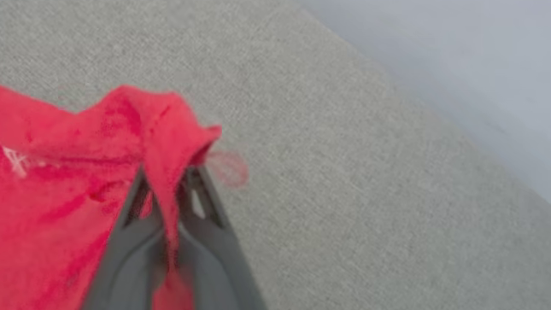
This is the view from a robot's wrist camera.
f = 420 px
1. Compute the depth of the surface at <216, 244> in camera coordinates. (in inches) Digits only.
3.0
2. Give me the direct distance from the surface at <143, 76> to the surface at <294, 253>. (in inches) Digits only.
5.7
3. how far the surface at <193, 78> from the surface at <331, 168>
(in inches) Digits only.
4.3
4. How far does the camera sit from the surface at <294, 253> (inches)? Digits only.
10.5
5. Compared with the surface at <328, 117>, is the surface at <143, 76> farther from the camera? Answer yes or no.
No
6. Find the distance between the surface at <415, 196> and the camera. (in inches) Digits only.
12.6
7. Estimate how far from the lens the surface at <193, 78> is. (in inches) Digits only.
10.9
